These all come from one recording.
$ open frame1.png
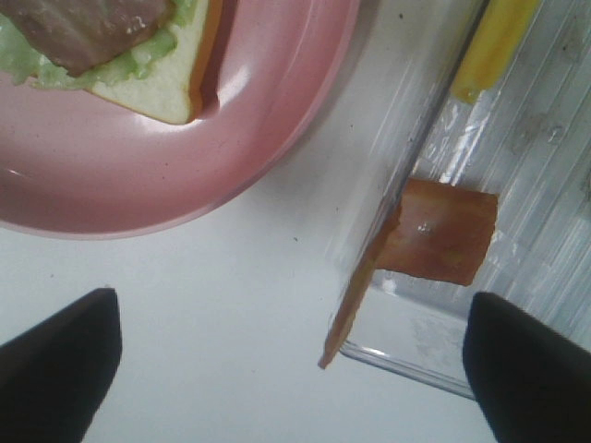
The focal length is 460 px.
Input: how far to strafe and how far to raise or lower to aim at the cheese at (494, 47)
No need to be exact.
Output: right 2 inches, then up 3 inches
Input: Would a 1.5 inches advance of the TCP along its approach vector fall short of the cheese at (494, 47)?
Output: no
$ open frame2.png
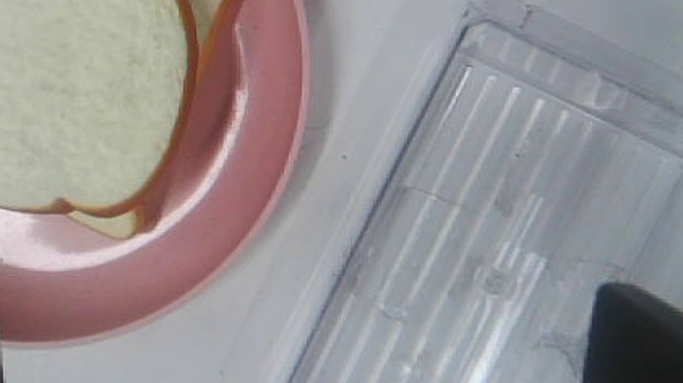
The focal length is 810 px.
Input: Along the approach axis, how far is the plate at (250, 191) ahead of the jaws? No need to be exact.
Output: roughly 7 inches
